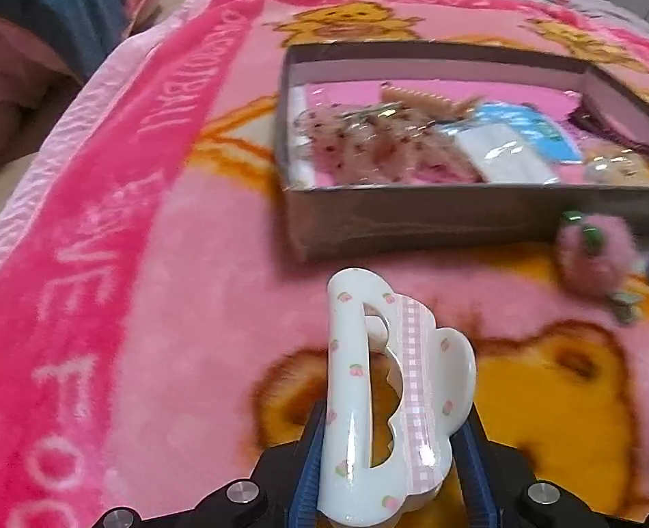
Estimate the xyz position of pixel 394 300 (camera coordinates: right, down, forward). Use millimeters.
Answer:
(21, 11, 123)

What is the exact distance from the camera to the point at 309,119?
0.247m

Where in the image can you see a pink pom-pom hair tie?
(596,254)

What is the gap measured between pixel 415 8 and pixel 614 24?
1.720ft

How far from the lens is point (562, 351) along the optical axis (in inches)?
5.88

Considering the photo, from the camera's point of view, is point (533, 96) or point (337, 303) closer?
point (337, 303)

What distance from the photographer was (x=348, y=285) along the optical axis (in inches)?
4.96

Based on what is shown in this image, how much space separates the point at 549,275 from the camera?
7.08 inches

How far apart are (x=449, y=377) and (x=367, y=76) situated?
12.32 inches

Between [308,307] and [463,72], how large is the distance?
292 millimetres

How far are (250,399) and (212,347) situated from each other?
3.0cm

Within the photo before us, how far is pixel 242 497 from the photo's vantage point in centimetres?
7.4

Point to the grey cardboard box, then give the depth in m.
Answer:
[460, 215], 0.180 m

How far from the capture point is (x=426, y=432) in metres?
0.094

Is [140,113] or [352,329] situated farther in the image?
[140,113]

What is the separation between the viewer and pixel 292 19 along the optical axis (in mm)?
522

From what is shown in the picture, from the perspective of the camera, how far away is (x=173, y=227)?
0.225m

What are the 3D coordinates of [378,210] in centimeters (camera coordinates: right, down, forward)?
(2.3, -2.3, 17.6)

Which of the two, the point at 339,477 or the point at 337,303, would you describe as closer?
the point at 339,477
